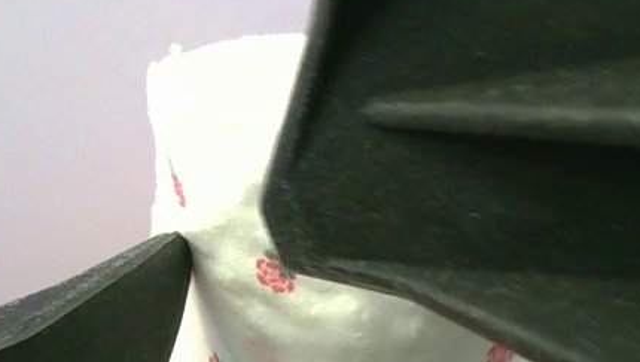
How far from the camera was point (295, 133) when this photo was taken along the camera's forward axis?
85mm

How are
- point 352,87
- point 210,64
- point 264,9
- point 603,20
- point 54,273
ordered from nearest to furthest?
1. point 603,20
2. point 352,87
3. point 210,64
4. point 54,273
5. point 264,9

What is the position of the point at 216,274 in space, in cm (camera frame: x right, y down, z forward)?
(-2.2, 2.0, 14.4)

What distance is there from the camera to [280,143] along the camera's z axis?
0.289 feet

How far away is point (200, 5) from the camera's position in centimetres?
42.6

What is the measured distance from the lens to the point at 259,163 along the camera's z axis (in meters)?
0.131

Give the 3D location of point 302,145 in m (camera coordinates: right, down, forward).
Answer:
(-0.002, -0.005, 0.085)

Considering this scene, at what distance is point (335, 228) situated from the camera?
89 mm

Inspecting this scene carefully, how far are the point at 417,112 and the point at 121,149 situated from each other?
37.1 centimetres

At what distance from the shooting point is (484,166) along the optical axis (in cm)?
6.7

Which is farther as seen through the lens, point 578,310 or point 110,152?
point 110,152

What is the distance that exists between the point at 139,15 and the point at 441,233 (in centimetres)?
37.6

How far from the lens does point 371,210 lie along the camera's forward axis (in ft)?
0.270

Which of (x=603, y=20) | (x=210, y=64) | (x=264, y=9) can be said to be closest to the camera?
(x=603, y=20)

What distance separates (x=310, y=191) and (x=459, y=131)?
1.11 inches

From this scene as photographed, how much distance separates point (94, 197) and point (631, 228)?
0.389 metres

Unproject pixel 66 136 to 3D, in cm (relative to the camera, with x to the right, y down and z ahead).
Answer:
(-15.0, -2.7, 40.3)

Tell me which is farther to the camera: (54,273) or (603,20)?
(54,273)

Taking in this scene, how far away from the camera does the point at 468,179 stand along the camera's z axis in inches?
2.74

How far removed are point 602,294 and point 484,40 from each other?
0.096 ft

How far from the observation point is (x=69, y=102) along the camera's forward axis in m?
0.403

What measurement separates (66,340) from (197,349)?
0.064 m

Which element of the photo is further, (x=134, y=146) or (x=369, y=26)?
(x=134, y=146)
